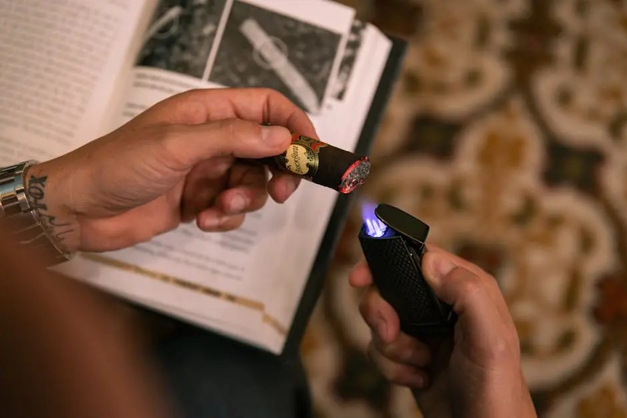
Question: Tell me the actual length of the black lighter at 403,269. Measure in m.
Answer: Around 0.068 m

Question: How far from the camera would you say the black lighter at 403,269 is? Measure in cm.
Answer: Around 30.3 cm

